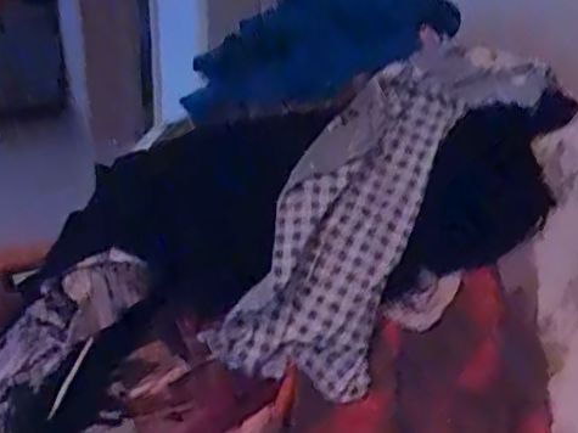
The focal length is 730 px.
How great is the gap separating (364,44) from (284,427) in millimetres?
592

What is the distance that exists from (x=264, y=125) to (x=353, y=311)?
0.999 feet

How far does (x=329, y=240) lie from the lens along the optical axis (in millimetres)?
795

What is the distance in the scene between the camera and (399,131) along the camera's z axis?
86.4 centimetres

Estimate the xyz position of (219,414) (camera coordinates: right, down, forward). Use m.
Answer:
(-0.072, 0.206, 0.768)

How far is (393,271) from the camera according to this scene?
0.816 meters

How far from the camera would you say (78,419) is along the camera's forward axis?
73.9 cm

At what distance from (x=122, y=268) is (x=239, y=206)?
0.314 meters

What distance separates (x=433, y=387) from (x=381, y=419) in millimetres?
70

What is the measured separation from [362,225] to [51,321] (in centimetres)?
35.6

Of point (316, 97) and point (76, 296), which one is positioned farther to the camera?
point (316, 97)

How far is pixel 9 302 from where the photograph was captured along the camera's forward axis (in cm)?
108.1

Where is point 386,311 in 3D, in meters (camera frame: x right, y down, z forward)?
(0.109, 0.107, 0.822)

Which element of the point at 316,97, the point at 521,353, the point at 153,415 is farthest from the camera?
the point at 316,97

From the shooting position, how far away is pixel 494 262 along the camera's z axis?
841 mm

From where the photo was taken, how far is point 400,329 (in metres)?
0.839

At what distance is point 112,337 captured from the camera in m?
0.759

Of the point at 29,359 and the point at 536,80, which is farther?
the point at 536,80

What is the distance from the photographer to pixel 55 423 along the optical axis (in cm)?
75.1

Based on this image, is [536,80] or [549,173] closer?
[549,173]

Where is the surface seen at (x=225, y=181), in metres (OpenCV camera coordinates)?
(-0.094, -0.052, 1.099)

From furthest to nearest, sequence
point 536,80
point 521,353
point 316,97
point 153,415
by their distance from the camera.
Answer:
point 316,97 → point 536,80 → point 521,353 → point 153,415

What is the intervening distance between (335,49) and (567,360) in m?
0.545
